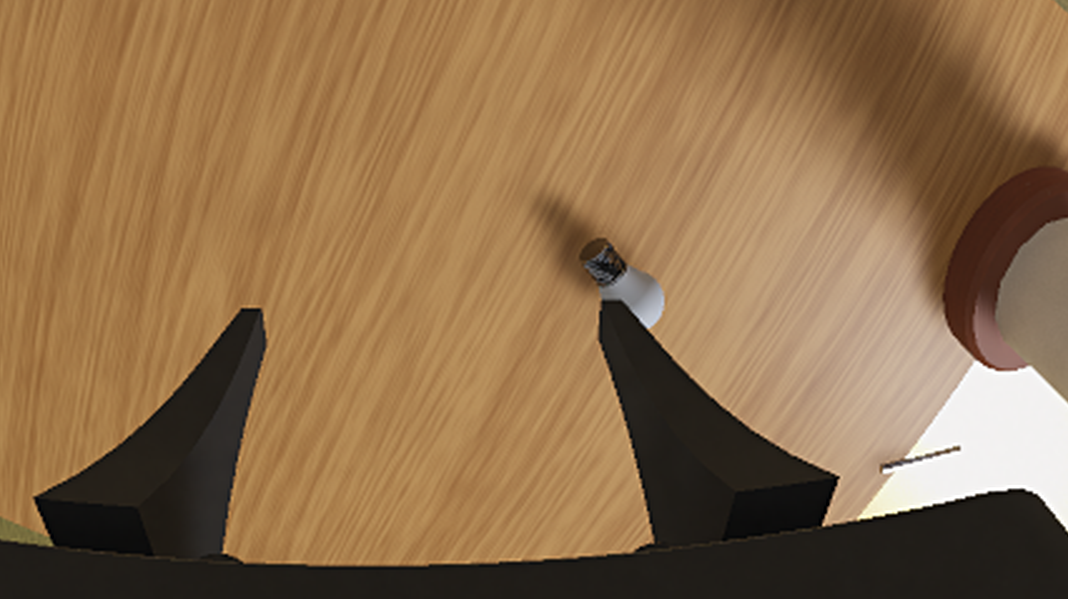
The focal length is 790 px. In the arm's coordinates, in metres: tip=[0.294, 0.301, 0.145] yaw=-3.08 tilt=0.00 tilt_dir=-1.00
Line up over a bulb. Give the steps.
Bulb: at (623, 281)
Where the gripper would land: (426, 90)
Offset right in the picture ≈ 0.063 m
Offset up in the picture ≈ -0.060 m
Picture right, in the arm's axes = (cos(yaw), sin(yaw)) = (cos(-3.08), sin(-3.08)) = (-0.998, -0.062)
Picture up, in the arm's axes = (-sin(yaw), cos(yaw)) = (0.062, -0.998)
Move = offset right · picture right + offset up · picture up = 0.063 · (-0.998, -0.062) + (-0.060) · (0.062, -0.998) = (-0.067, 0.056) m
New position = tip + move = (0.294, 0.301) + (-0.067, 0.056) = (0.227, 0.357) m
Distance to move = √((-0.067)² + 0.056²) = 0.087 m
Lined up to begin with (within 0.02 m)? 0.087 ≥ 0.02, so no
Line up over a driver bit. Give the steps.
Driver bit: at (921, 459)
Where the gripper would land: (426, 90)
Offset right in the picture ≈ 0.230 m
Offset up in the picture ≈ -0.172 m
Picture right, in the arm's axes = (cos(yaw), sin(yaw)) = (cos(-3.08), sin(-3.08)) = (-0.998, -0.062)
Picture up, in the arm's axes = (-sin(yaw), cos(yaw)) = (0.062, -0.998)
Move = offset right · picture right + offset up · picture up = 0.230 · (-0.998, -0.062) + (-0.172) · (0.062, -0.998) = (-0.240, 0.157) m
New position = tip + move = (0.294, 0.301) + (-0.240, 0.157) = (0.054, 0.458) m
Distance to move = √((-0.240)² + 0.157²) = 0.287 m
Lined up to begin with (within 0.02 m)? 0.287 ≥ 0.02, so no
